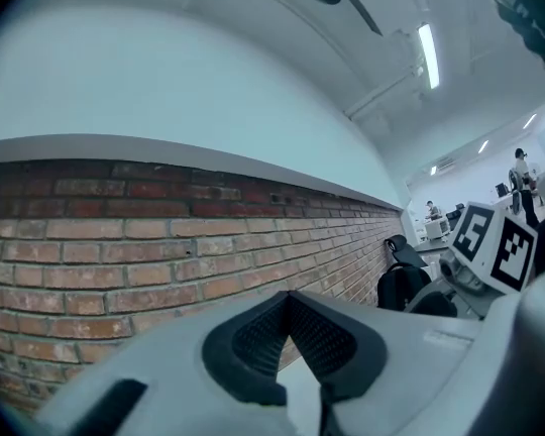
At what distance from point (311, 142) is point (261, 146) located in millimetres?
374

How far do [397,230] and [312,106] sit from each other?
220.1cm

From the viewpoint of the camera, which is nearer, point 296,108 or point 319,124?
point 296,108

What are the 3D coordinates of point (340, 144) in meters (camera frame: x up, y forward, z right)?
(0.573, 1.050, 0.523)

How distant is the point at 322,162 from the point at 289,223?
14.31 inches

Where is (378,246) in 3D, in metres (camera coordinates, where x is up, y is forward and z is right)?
(-0.266, 1.205, 0.978)

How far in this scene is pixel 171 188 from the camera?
15.85 inches

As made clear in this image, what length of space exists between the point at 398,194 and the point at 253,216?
10.922 feet

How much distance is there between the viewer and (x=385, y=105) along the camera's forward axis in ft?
6.455

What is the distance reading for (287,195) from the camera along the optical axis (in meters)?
0.684

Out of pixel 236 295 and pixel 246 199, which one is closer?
pixel 236 295

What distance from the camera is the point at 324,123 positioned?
3.302ft

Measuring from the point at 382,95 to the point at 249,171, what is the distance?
2332mm

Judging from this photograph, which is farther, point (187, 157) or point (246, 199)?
point (246, 199)

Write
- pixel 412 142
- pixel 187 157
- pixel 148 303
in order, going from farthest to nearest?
pixel 412 142, pixel 187 157, pixel 148 303

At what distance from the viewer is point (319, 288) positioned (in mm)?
611

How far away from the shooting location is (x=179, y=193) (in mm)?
413

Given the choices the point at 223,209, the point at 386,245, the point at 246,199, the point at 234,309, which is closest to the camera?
the point at 234,309

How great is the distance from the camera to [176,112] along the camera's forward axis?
1.089 ft

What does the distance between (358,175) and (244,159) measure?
98.1 cm

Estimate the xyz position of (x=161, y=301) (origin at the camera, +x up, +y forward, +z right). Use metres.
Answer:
(-0.201, 0.301, -0.272)

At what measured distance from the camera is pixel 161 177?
0.394 m

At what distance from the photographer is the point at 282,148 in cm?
54.9
